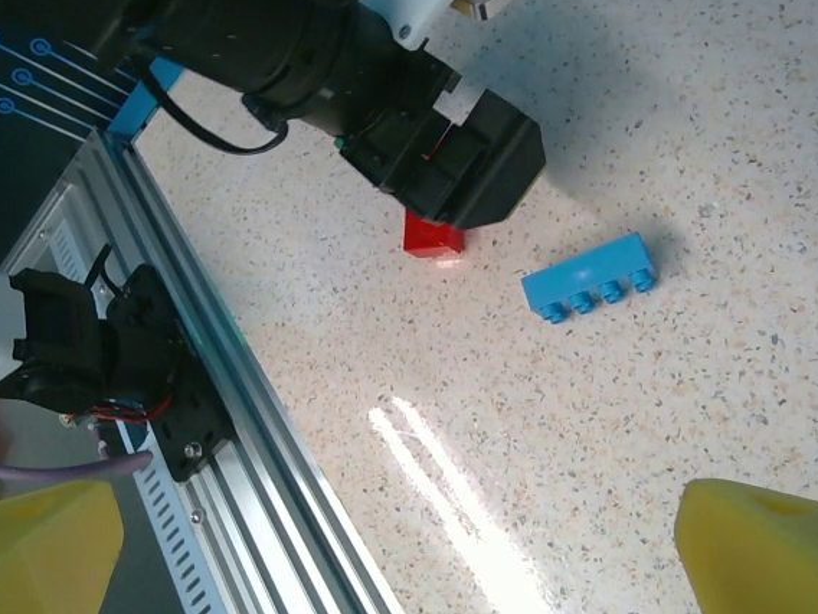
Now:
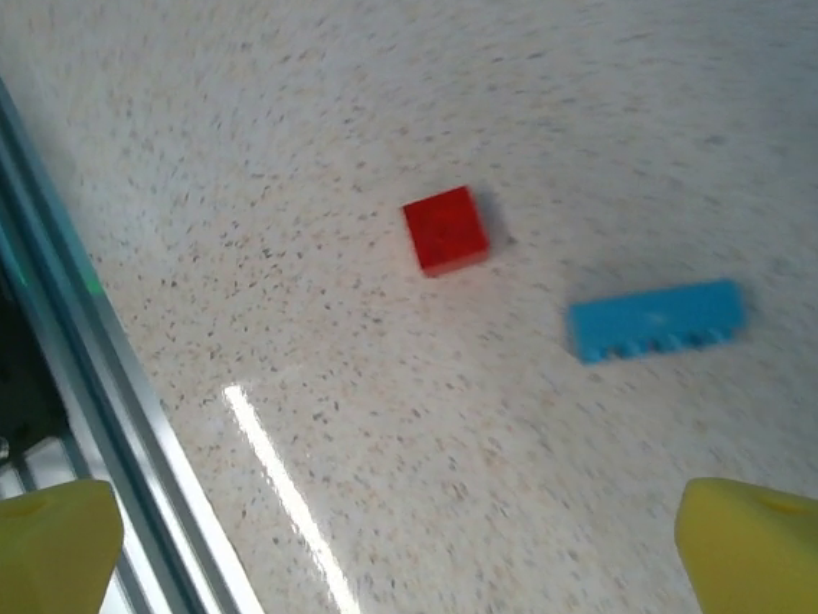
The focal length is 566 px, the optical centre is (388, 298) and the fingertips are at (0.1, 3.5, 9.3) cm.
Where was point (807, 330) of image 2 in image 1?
[737, 259]
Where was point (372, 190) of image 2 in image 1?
[396, 230]
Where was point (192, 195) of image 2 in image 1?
[287, 262]
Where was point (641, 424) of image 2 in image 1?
[610, 361]
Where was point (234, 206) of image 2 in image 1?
[312, 263]
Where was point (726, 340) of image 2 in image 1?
[666, 282]
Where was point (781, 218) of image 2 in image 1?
[701, 173]
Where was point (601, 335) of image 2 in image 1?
[546, 294]
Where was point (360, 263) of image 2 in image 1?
[394, 283]
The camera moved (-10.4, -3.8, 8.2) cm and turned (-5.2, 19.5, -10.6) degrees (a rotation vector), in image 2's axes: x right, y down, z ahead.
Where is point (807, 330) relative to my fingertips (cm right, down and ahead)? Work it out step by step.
Same point in image 1: (737, 259)
Lens distortion: small
With the camera's turn undone = (737, 259) rotated by (5.2, -19.5, 10.6) degrees = (517, 256)
Disparity in x = 517 - 807 = -290 px
Pixels from centre = 517 - 388 = 129 px
Depth = (focal length · move right - pixels from centre · move ahead) / disparity = (566 · (-10.4) - 129 · 8.2) / (-290) = (-5886.4 - 1057.8) / (-290) = -6944.2 / (-290) = 23.9 cm
Right of the camera ≈ 17.9 cm
Down from the camera ≈ 1.4 cm
Offset = (right, down, depth) - fingertips = (17.9, 1.4, 23.9) - (0.1, 3.5, 9.3) = (17.8, -2.1, 14.6) cm
Between the fingers? no
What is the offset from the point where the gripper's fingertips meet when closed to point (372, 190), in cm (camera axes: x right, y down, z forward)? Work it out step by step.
Same point in image 1: (396, 230)
Lens distortion: small
With the camera's turn undone = (396, 230) rotated by (5.2, -19.5, 10.6) degrees = (215, 156)
Disparity in x = 215 - 372 = -157 px
Pixels from centre = 215 - 388 = -173 px
Depth = (focal length · move right - pixels from centre · move ahead) / disparity = (566 · (-10.4) - (-173) · 8.2) / (-157) = (-5886.4 - (-1418.6)) / (-157) = -4467.8 / (-157) = 28.5 cm
Right of the camera = (x - centre x) · depth / focal length = (372 - 388) · 28.5 / 566 = -0.8 cm
Down from the camera = (y - centre y) · depth / focal length = (190 - 298) · 28.5 / 566 = -5.4 cm
Offset = (right, down, depth) - fingertips = (-0.8, -5.4, 28.5) - (0.1, 3.5, 9.3) = (-0.9, -8.9, 19.2) cm
Between the fingers? no
